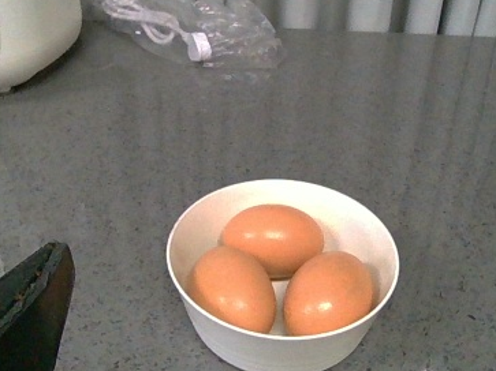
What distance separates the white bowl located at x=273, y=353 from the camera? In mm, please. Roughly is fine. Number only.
250
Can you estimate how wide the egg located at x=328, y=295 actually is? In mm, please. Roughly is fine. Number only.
44
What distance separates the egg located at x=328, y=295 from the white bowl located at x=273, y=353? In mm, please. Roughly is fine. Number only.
37
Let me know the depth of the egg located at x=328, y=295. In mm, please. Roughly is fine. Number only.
254
